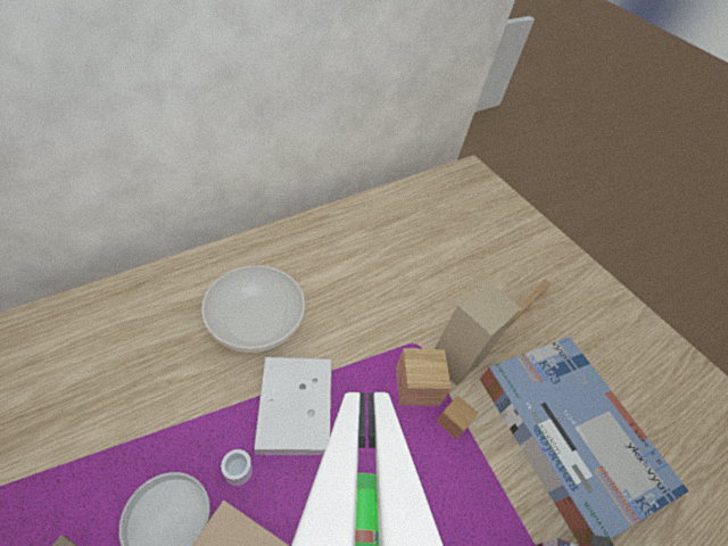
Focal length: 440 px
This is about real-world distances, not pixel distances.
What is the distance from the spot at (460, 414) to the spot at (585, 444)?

about 152 mm

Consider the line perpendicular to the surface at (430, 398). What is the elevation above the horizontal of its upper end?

about 0 degrees

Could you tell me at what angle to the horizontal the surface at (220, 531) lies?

about 0 degrees

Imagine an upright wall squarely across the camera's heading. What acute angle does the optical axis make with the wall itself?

about 39 degrees

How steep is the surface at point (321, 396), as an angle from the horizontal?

about 0 degrees

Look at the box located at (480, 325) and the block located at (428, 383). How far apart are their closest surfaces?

about 5 mm

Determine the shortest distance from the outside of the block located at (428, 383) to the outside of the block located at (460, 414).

about 9 mm

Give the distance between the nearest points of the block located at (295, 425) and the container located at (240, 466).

about 10 mm

